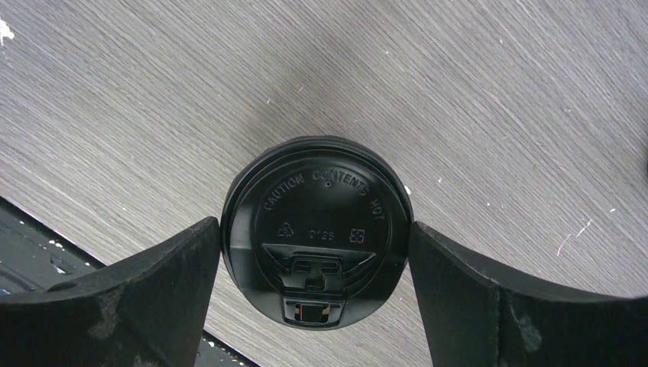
point (173,55) depth estimate	212 millimetres
est. distance point (440,103) to point (613,174)	152 millimetres
sensor-to-point (147,60) distance	212 millimetres
